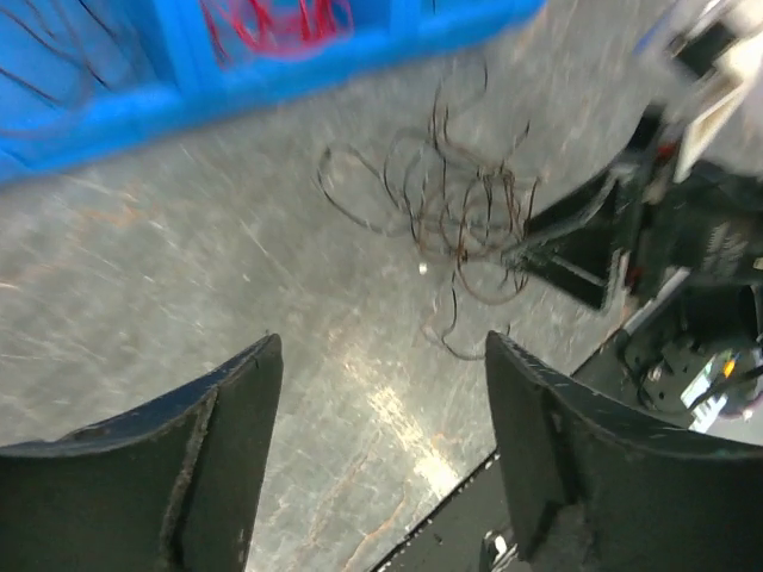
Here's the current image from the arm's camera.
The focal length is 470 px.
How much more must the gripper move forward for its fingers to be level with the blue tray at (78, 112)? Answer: 0.166 meters
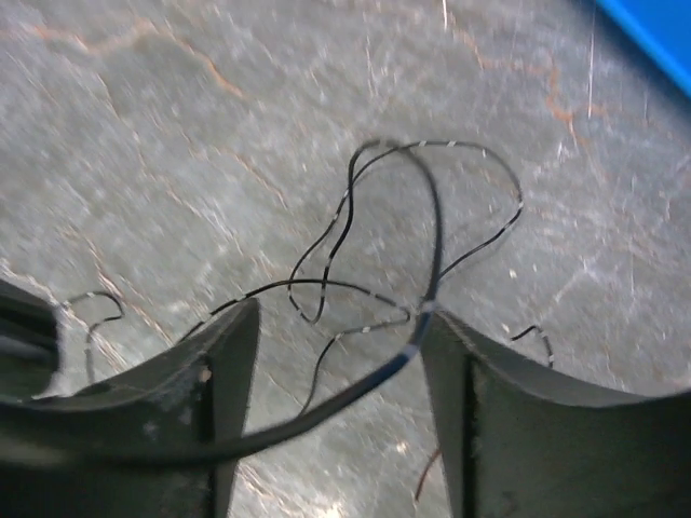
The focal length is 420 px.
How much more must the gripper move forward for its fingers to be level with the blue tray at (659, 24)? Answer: 0.113 meters
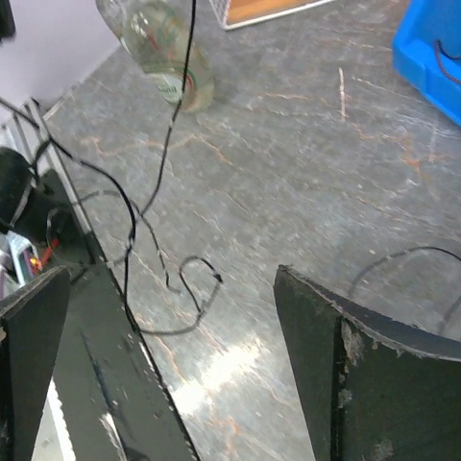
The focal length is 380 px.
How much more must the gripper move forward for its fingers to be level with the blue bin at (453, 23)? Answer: 0.236 meters
